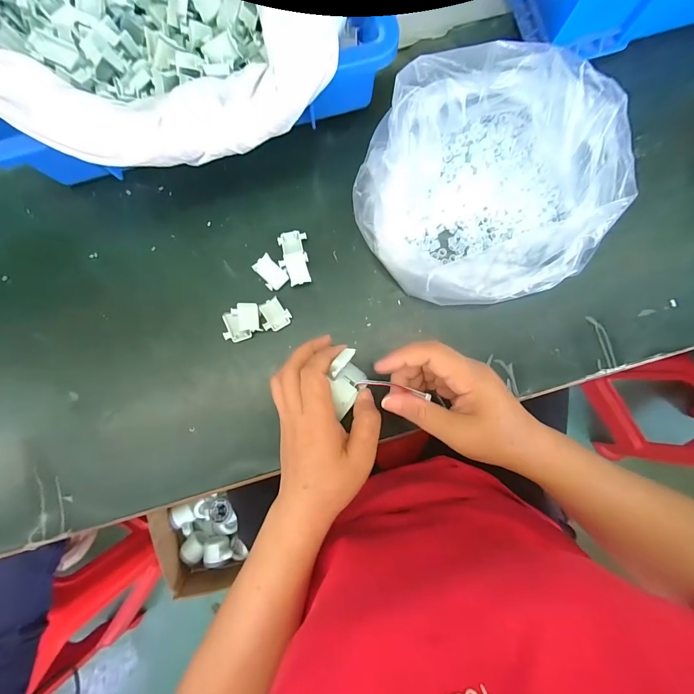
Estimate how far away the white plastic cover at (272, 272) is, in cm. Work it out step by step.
Edges: (258, 258), (282, 286)
Physical size ~ 3.8 cm
Size in the image = sqrt((282 - 258)**2 + (286 - 258)**2) = 37 px
Focal length ~ 350 px
Distance = focal length * physical size / size in the image = 350 * 3.8 / 37 = 35.9 cm
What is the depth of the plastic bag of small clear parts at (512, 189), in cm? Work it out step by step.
Edges: (352, 187), (636, 187)
Physical size ~ 26.1 cm
Size in the image = 636 - 352 = 284 px
Distance = focal length * physical size / size in the image = 350 * 26.1 / 284 = 32.2 cm
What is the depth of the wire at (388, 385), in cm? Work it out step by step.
Edges: (354, 383), (432, 396)
Physical size ~ 6.6 cm
Size in the image = sqrt((432 - 354)**2 + (396 - 383)**2) = 79 px
Distance = focal length * physical size / size in the image = 350 * 6.6 / 79 = 29.2 cm
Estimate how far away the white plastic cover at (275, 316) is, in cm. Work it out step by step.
Edges: (266, 301), (282, 328)
Physical size ~ 3.3 cm
Size in the image = sqrt((282 - 266)**2 + (328 - 301)**2) = 31 px
Distance = focal length * physical size / size in the image = 350 * 3.3 / 31 = 37.3 cm
